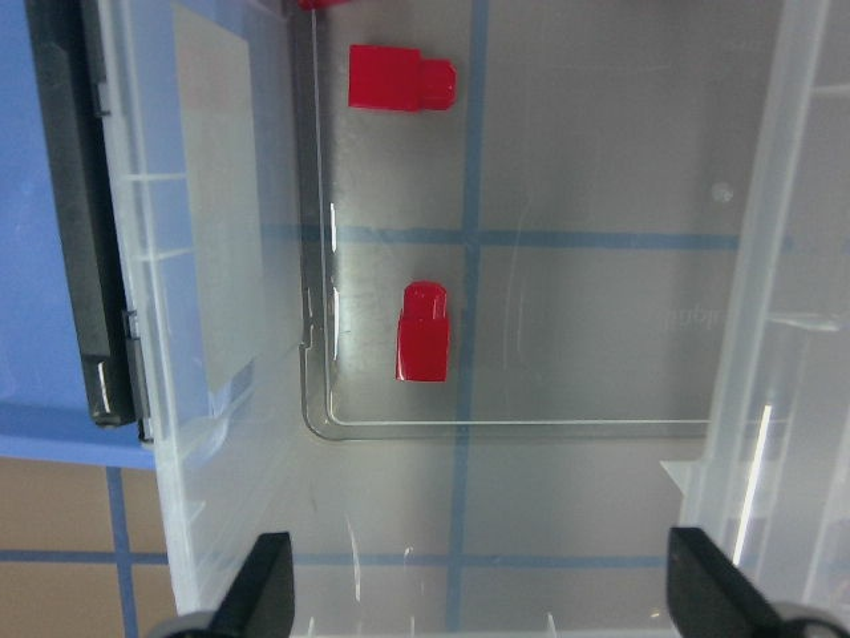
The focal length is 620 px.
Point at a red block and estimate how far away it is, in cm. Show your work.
Location: (423, 322)
Edges: (421, 380), (425, 281)
Apparent size = sqrt((425 - 421)**2 + (380 - 281)**2) = 99 px
True size ~ 6.0 cm
Distance from the camera = focal length * true size / apparent size = 620 * 6.0 / 99 = 37.6 cm
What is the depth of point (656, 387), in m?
0.416
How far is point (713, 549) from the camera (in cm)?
13.1
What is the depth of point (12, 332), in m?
0.398
